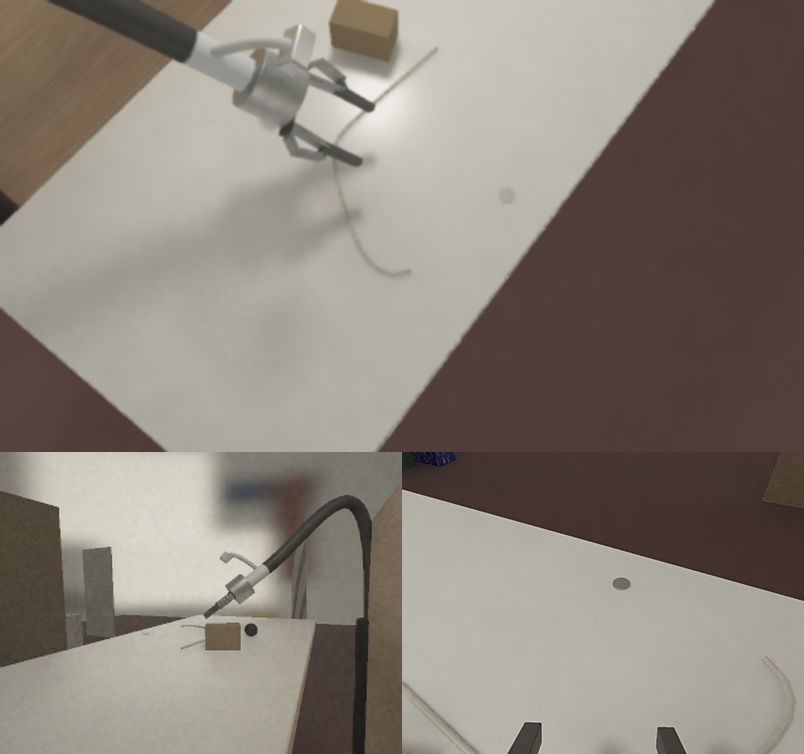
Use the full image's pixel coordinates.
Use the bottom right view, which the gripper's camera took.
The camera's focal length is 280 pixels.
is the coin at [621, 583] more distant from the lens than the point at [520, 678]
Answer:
yep
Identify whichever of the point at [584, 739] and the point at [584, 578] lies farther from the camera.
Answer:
the point at [584, 578]
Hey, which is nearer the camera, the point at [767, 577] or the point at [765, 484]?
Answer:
the point at [767, 577]
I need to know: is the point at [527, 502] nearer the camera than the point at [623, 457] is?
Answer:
yep
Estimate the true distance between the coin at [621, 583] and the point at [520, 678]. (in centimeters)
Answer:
about 15.5 cm
